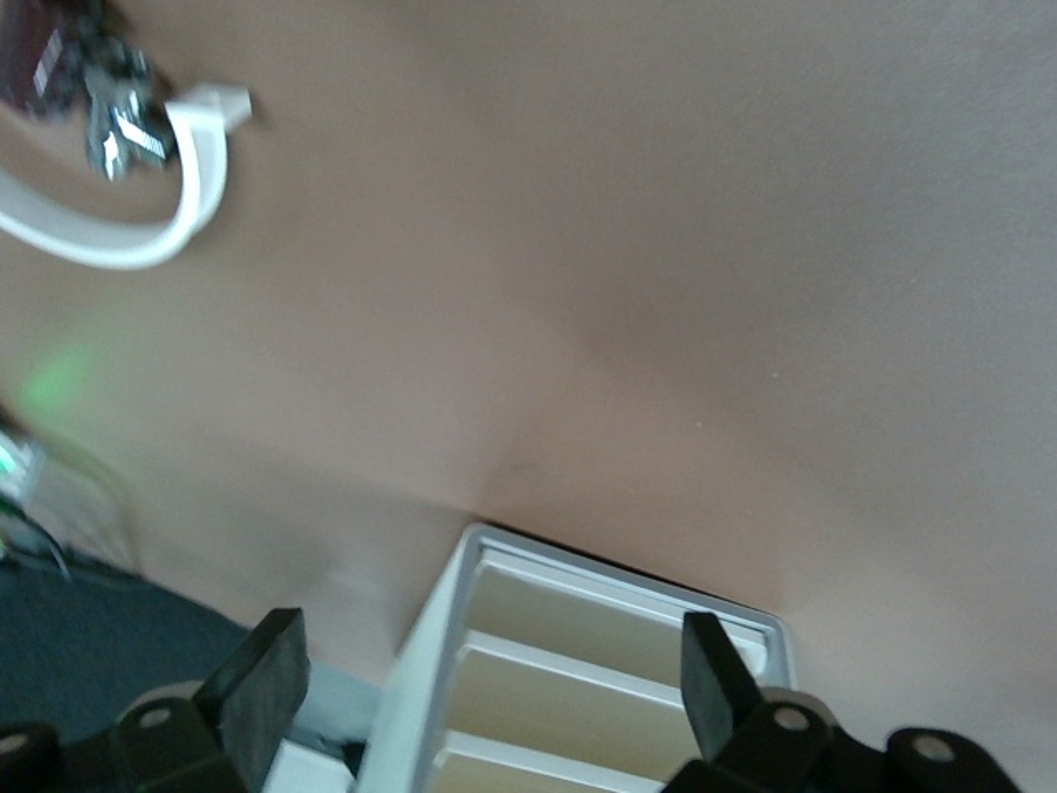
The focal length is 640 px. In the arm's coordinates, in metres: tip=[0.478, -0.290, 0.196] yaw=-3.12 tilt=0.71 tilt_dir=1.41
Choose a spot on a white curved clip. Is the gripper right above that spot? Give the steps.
White curved clip: pixel (210, 111)
Where the gripper would land: (572, 238)
Gap right in the picture ≈ -0.153 m
Gap up in the picture ≈ 0.061 m
Picture right, in the arm's axes = (cos(yaw), sin(yaw)) = (cos(-3.12), sin(-3.12)) = (-1.000, -0.022)
Picture up, in the arm's axes = (-sin(yaw), cos(yaw)) = (0.022, -1.000)
Move = gap right * picture right + gap up * picture up = -0.153 * (-1.000, -0.022) + 0.061 * (0.022, -1.000) = (0.154, -0.058) m
New position = tip + move = (0.478, -0.290) + (0.154, -0.058) = (0.632, -0.348) m
Distance to move = sqrt(0.154^2 + (-0.058)^2) = 0.165 m
Lined up (within 0.02 m)? 0.165 >= 0.02, so no
